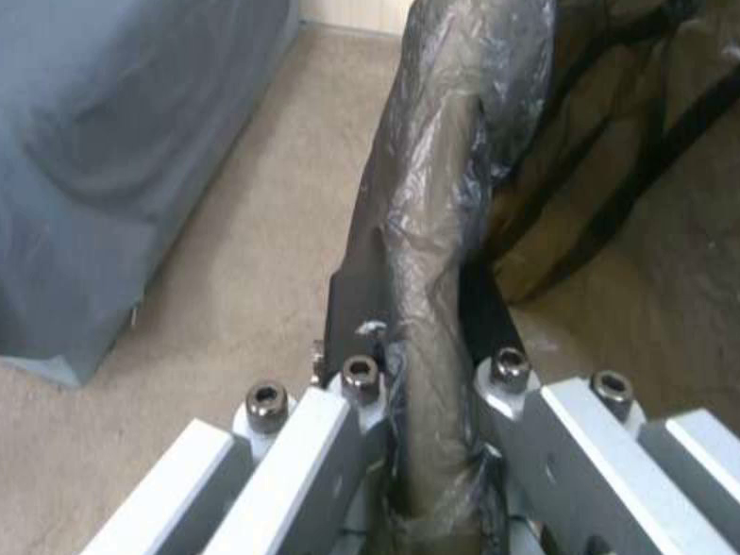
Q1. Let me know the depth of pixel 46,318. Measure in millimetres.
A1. ~438 mm

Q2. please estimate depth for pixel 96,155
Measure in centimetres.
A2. ~45.1 cm

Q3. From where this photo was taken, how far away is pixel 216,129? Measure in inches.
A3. ~26.7 in

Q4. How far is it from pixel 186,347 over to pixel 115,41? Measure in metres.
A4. ~0.299 m

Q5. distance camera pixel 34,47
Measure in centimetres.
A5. ~42.8 cm

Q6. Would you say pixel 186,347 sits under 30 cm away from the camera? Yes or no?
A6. no

